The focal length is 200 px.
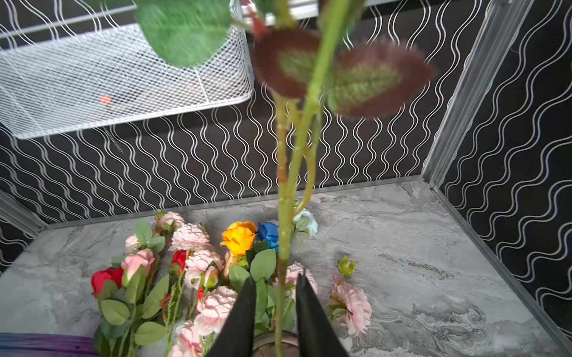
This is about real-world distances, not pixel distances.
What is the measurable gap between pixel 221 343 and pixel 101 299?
430 millimetres

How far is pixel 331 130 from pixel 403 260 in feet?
0.98

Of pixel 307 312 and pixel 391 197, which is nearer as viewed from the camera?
pixel 307 312

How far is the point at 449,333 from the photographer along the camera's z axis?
1.012 ft

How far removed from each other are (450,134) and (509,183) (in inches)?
5.60

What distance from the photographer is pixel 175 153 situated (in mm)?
512

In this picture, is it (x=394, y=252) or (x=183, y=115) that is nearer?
(x=394, y=252)

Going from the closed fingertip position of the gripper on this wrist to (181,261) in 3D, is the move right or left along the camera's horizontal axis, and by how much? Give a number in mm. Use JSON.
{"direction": "left", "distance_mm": 190}

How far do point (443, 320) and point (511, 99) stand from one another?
1.250 feet

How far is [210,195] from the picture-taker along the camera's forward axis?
1.961 feet

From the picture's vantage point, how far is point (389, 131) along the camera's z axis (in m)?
0.49

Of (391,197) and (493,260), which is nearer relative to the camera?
(493,260)

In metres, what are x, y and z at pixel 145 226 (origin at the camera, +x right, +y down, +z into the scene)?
(-0.300, 0.117, 0.463)

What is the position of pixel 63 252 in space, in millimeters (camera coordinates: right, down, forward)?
(-562, 198, 527)

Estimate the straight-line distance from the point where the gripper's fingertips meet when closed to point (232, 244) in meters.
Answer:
0.29

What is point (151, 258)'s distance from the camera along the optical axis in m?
0.41

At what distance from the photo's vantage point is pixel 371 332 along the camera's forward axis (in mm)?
323

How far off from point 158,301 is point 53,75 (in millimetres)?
369

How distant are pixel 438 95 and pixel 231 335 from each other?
0.57m

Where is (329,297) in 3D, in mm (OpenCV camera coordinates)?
(98, 214, 366)

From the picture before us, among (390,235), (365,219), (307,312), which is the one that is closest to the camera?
(307,312)

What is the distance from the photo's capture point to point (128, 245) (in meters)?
0.44

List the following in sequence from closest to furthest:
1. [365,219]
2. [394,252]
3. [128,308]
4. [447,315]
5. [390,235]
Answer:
[447,315] < [128,308] < [394,252] < [390,235] < [365,219]

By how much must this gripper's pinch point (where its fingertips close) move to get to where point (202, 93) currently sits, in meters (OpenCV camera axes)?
(-0.103, -0.158, 0.191)

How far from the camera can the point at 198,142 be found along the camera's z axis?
19.58 inches

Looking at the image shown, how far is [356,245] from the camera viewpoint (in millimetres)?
431

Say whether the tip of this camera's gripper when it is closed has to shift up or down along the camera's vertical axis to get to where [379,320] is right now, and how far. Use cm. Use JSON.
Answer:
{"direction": "down", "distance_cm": 18.0}
